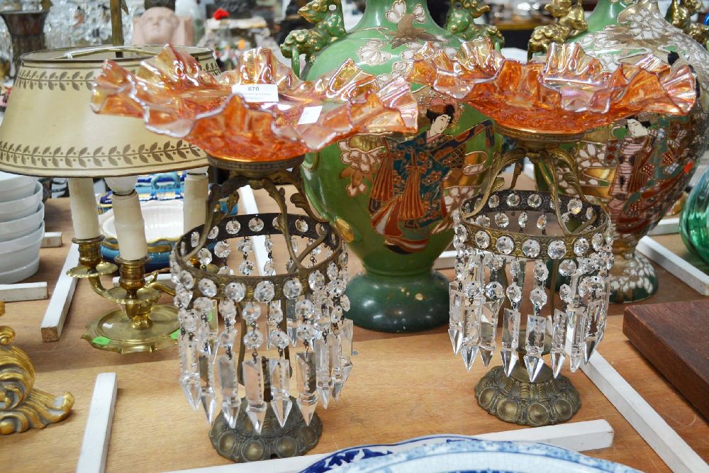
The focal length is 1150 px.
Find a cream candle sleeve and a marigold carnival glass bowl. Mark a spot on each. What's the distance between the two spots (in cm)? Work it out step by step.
Cream candle sleeve: at (130, 226), depth ≈ 119.7 cm
Marigold carnival glass bowl: at (254, 119), depth ≈ 88.9 cm
Offset across the image ≈ 17.5 cm
Depth offset = 119.7 - 88.9 = 30.8 cm
Straight-line distance = √(offset across the image² + depth offset²) = √(17.5² + 30.8²) = 35.4 cm
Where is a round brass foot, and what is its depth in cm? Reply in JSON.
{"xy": [267, 439], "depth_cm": 104.6}
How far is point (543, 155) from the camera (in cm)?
103.8
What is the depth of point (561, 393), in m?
1.124
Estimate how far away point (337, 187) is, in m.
1.214
